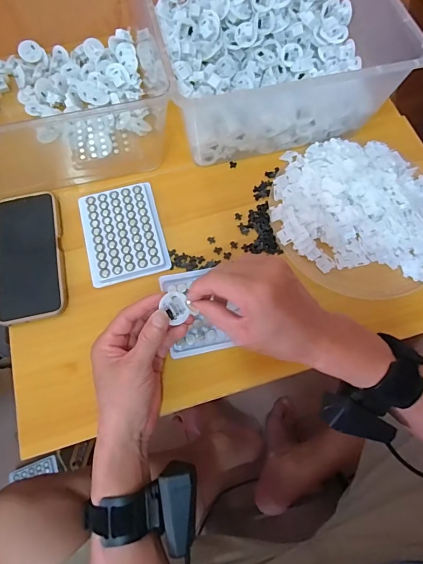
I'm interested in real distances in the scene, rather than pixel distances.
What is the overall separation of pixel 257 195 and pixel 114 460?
34.4 cm

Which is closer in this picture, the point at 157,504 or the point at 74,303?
the point at 157,504

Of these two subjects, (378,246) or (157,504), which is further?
(378,246)

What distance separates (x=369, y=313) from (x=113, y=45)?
523 millimetres

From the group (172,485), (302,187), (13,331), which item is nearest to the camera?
(172,485)

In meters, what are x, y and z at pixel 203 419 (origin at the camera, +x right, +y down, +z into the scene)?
(-0.016, 0.259, 0.740)

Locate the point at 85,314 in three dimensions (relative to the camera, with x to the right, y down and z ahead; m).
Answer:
(-0.147, 0.036, 0.434)

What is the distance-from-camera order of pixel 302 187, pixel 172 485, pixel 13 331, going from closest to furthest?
pixel 172 485 < pixel 13 331 < pixel 302 187

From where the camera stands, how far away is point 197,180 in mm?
496

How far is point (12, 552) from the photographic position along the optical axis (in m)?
0.462

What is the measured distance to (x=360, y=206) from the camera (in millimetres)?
457

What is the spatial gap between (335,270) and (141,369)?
26.0 cm

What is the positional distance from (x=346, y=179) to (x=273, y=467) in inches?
20.19

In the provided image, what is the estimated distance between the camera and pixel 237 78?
501mm

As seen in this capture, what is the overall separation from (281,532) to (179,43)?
829mm

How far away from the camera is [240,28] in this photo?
486 mm

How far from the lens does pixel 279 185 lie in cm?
48.7

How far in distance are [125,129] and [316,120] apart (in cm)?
25.3

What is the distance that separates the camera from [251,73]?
1.662ft

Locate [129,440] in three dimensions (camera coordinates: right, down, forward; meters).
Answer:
(-0.074, 0.141, 0.349)

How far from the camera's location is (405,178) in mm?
465

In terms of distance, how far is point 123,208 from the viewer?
0.465 meters

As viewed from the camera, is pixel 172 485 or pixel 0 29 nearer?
pixel 172 485
